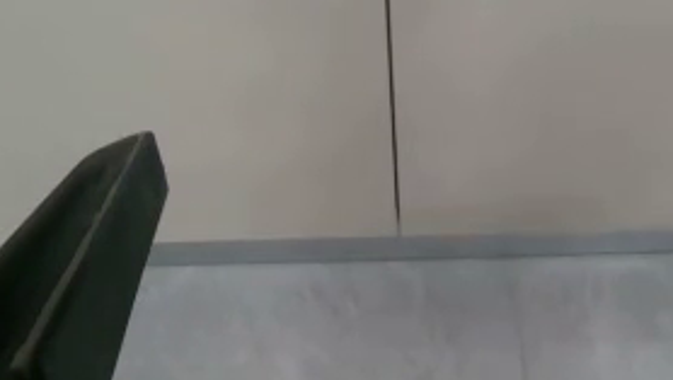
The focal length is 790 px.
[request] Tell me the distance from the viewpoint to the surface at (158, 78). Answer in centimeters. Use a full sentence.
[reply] Measured from the camera, the surface at (158, 78) is 60.0 centimeters away.
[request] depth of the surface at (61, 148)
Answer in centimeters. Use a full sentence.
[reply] Judging by eye, the surface at (61, 148) is 66.6 centimeters from the camera.
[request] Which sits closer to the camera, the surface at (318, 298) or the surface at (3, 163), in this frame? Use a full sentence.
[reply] Of the surface at (318, 298) and the surface at (3, 163), the one in front from the camera's view is the surface at (3, 163).
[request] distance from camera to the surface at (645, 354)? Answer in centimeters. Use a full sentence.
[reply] The distance from the camera to the surface at (645, 354) is 75.6 centimeters.
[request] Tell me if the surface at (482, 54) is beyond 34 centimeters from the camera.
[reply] Yes
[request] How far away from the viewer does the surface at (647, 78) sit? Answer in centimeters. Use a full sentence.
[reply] From where the picture was taken, the surface at (647, 78) is about 57.8 centimeters away.
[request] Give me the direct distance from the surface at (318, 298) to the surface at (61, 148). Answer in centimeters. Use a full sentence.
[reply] The estimated distance from the surface at (61, 148) to the surface at (318, 298) is 30.3 centimeters.
